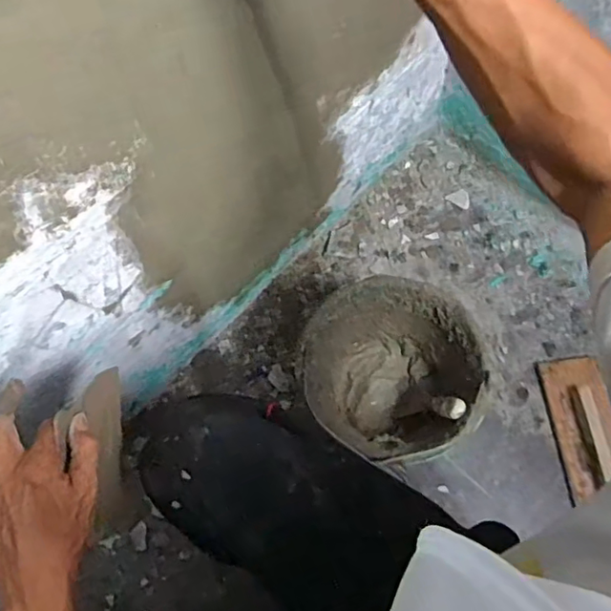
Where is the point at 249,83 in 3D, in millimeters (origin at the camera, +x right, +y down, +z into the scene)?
(-63, -251, 644)

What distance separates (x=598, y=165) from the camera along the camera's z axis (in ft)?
1.185

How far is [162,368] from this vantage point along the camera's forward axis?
37.53 inches

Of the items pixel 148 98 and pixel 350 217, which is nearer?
pixel 148 98

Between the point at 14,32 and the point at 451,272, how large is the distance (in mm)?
819

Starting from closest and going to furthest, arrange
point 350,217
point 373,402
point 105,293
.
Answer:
point 105,293, point 373,402, point 350,217

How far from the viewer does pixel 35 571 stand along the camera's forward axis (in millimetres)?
445

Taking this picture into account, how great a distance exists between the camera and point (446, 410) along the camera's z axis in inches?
31.50

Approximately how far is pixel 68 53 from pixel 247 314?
63.1cm

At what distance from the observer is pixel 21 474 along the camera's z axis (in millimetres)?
468

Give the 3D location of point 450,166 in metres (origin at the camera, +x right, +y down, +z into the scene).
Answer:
(0.293, -0.282, 1.154)

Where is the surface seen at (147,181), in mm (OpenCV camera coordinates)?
(-172, -134, 618)

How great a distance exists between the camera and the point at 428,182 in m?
1.142

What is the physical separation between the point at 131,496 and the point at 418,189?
0.771 metres

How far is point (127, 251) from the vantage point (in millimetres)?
672

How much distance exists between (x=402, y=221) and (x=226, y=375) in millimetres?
447

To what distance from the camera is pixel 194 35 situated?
542mm

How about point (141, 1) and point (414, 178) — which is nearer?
point (141, 1)

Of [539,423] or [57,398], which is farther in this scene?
[539,423]

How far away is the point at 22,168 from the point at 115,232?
15.1cm

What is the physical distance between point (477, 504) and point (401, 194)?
1.936 ft

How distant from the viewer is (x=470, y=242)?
1084 millimetres

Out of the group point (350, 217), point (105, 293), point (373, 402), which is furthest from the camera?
point (350, 217)
